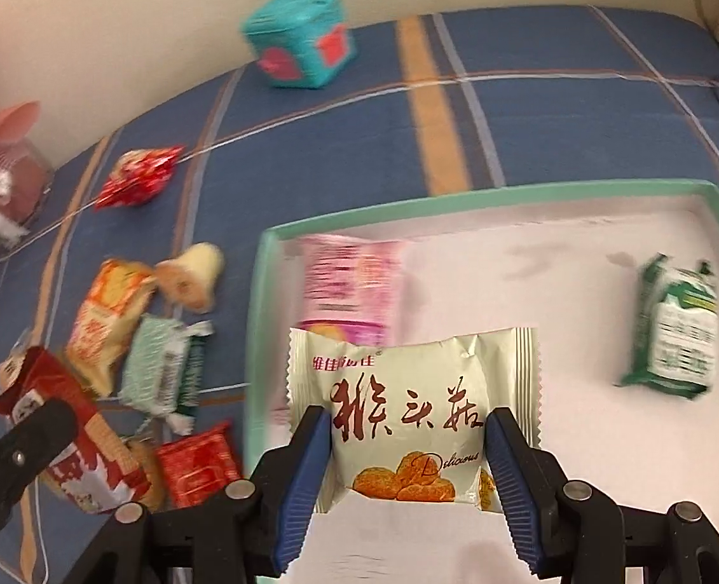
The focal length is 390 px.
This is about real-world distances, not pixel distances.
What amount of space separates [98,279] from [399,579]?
11.30 inches

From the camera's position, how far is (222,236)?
0.275 meters

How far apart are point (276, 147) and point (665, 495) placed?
356 millimetres

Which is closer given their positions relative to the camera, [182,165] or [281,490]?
[281,490]

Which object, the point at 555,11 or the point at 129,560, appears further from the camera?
the point at 555,11

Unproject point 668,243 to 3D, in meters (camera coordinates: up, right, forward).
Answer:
(0.033, 0.188, 0.184)

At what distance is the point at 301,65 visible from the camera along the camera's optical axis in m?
0.308

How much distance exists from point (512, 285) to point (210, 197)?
0.239 meters

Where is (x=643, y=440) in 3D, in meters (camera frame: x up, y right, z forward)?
(-0.073, 0.140, 0.146)

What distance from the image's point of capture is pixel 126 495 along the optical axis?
12.2cm

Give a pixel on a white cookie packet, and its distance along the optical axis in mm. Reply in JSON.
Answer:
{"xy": [412, 405], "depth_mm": 112}

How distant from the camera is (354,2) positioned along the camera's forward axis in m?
0.370

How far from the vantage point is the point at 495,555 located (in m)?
0.146

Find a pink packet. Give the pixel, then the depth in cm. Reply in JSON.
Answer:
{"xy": [352, 285], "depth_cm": 18.9}

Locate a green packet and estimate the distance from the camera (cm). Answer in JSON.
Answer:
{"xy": [676, 329], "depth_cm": 14.2}

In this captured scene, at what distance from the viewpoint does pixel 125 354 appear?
257 mm

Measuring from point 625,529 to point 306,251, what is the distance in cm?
19.1

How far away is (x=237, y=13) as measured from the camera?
0.373 m

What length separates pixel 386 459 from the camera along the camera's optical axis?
0.108 m

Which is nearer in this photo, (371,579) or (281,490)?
(281,490)
